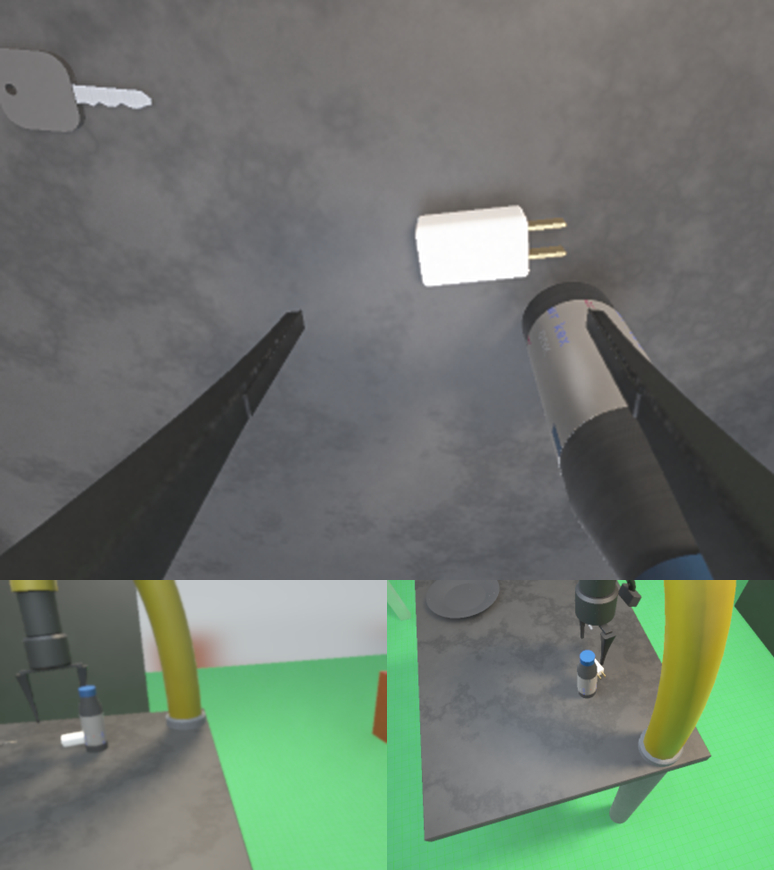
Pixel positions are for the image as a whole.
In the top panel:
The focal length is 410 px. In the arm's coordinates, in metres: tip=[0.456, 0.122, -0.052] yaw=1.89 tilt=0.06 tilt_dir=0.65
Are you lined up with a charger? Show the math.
Charger: at (479, 245)
Where the gripper would land: (444, 260)
Gap right in the picture ≈ 0.014 m
Gap up in the picture ≈ 0.007 m
Picture right, in the arm's axes = (cos(yaw), sin(yaw)) = (cos(1.89), sin(1.89)) = (-0.314, 0.949)
Picture up, in the arm's axes = (-sin(yaw), cos(yaw)) = (-0.949, -0.314)
Move = gap right × picture right + gap up × picture up = 0.014 × (-0.314, 0.949) + 0.007 × (-0.949, -0.314) = (-0.011, 0.011) m
New position = tip + move = (0.456, 0.122) + (-0.011, 0.011) = (0.445, 0.133) m
Length of the move = √((-0.011)² + 0.011²) = 0.016 m
Lined up (within 0.02 m)? 0.016 < 0.02, so yes
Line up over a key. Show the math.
Key: at (51, 90)
Where the gripper would land: (444, 260)
Gap right in the picture ≈ -0.142 m
Gap up in the picture ≈ 0.064 m
Picture right, in the arm's axes = (cos(yaw), sin(yaw)) = (cos(1.89), sin(1.89)) = (-0.314, 0.949)
Picture up, in the arm's axes = (-sin(yaw), cos(yaw)) = (-0.949, -0.314)
Move = gap right × picture right + gap up × picture up = -0.142 × (-0.314, 0.949) + 0.064 × (-0.949, -0.314) = (-0.016, -0.155) m
New position = tip + move = (0.456, 0.122) + (-0.016, -0.155) = (0.440, -0.033) m
Length of the move = √((-0.016)² + (-0.155)²) = 0.156 m
Lined up to begin with (within 0.02 m)? 0.156 ≥ 0.02, so no
